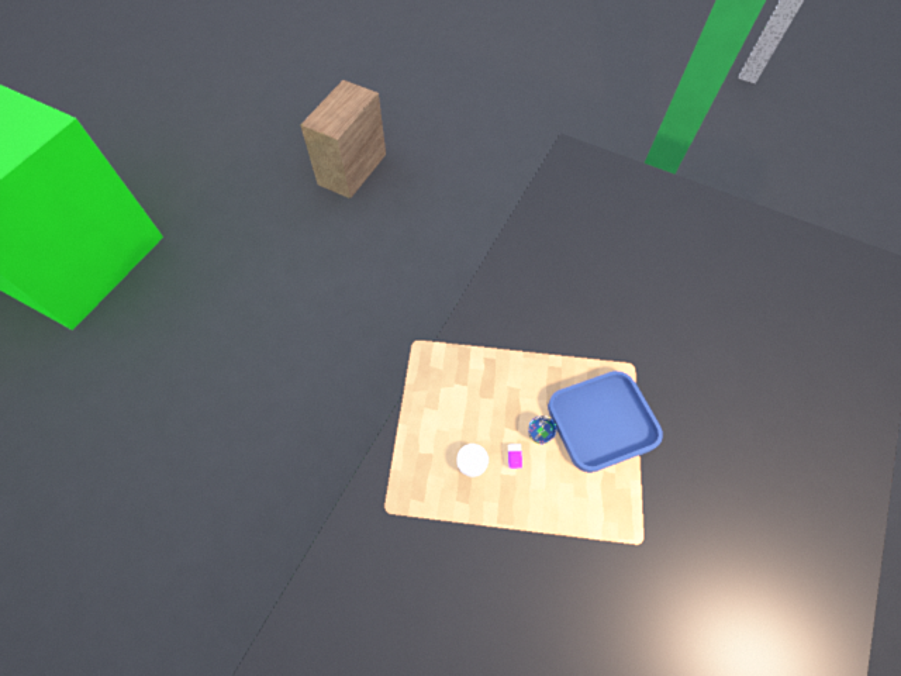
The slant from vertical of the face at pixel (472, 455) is 90 deg.
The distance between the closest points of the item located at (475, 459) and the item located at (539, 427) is 8.8 centimeters.
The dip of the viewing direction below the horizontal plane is 62 deg.
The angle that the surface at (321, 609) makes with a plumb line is 90 deg.
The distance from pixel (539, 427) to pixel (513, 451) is 7.3 centimeters.
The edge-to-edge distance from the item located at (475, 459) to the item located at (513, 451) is 3.8 centimeters.
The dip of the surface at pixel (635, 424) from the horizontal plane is 0 deg.
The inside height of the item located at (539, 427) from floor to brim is 1.8 centimeters.
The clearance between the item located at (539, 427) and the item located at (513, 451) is 2.4 centimeters.
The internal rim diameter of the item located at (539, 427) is 4.8 centimeters.
